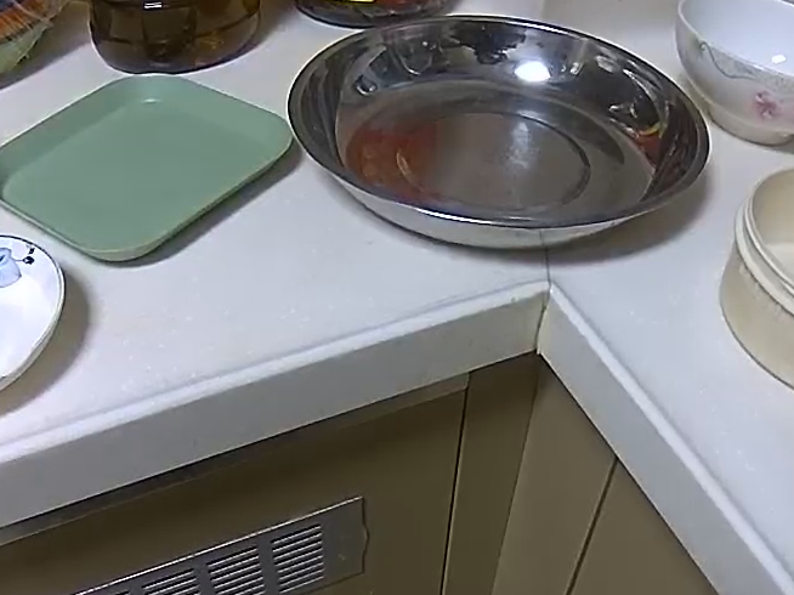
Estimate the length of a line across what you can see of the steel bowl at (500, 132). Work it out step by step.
Real span ≈ 20.3 cm
Opposite edges: (289, 111), (707, 155)
Span in the image = sqrt((707 - 289)^2 + (155 - 111)^2) = 420 px
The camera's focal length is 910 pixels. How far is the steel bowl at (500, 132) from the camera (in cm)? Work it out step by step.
Distance = focal length * real span / span in the image = 910 * 20.3 / 420 = 44.0 cm
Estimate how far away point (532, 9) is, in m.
0.532
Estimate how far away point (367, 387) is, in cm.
38.0
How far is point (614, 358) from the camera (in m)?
0.369
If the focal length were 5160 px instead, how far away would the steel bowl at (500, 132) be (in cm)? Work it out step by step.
Distance = focal length * real span / span in the image = 5160 * 20.3 / 420 = 249.4 cm
